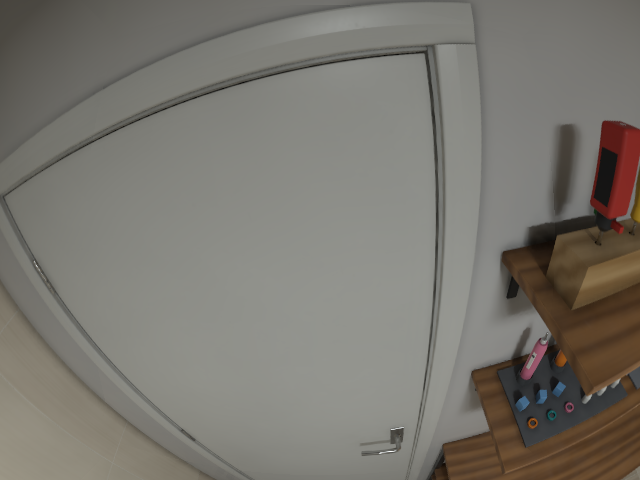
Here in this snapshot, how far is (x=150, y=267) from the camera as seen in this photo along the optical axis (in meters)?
0.440

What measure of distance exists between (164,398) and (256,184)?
0.718 meters

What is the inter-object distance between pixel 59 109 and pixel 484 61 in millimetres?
579

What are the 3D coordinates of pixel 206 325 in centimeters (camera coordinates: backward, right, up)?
(-50.9, -20.9, -15.7)

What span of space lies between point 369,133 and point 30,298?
875mm

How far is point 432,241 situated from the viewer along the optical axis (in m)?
0.409

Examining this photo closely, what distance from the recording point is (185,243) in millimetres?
414

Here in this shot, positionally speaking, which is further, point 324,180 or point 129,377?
point 129,377

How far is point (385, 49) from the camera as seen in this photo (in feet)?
0.909

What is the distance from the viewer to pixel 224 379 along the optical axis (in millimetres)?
608

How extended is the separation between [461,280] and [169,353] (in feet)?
1.956

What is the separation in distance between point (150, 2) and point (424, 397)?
919 mm

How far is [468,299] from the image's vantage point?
46.8 centimetres

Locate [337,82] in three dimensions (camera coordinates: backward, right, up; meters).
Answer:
(-0.301, 0.019, 0.175)

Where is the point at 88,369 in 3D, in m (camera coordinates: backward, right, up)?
(-0.657, -0.701, -0.392)

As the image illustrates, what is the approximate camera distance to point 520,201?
0.369 m

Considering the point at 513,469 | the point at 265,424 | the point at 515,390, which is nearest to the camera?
the point at 513,469

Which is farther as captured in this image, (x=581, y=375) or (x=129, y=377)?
(x=129, y=377)

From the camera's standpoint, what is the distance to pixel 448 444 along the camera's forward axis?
2.799 feet

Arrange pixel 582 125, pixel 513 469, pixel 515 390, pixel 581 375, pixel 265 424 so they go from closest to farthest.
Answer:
1. pixel 581 375
2. pixel 582 125
3. pixel 513 469
4. pixel 515 390
5. pixel 265 424

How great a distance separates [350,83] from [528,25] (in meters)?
0.251

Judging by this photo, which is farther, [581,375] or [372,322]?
[372,322]

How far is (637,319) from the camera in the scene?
0.726 feet
